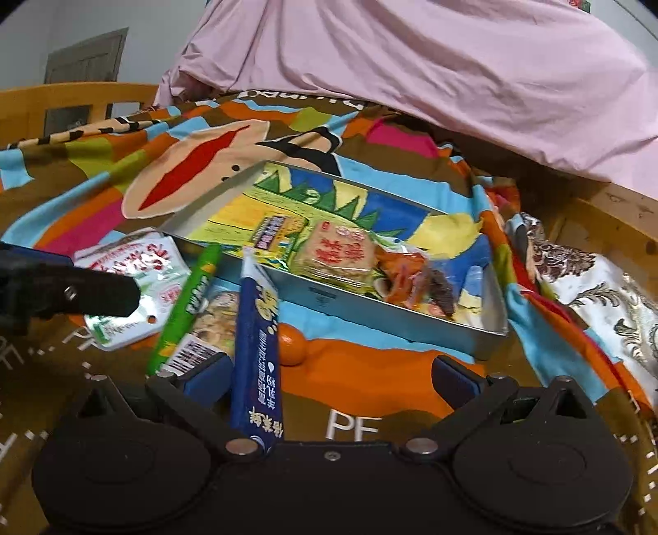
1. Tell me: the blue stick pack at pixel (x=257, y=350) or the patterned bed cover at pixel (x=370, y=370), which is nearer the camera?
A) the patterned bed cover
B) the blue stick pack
B
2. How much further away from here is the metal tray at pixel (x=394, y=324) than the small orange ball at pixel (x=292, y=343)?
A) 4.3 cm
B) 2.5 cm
A
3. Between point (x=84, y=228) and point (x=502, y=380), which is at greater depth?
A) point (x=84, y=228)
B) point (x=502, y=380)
A
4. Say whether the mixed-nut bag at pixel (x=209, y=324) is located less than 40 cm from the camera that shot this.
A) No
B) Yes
B
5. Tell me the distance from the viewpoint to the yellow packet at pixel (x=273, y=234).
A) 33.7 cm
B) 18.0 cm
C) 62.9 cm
A
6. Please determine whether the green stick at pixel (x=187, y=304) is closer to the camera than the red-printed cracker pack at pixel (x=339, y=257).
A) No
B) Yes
B
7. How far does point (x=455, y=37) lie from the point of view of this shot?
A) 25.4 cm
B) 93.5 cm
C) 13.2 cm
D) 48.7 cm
D
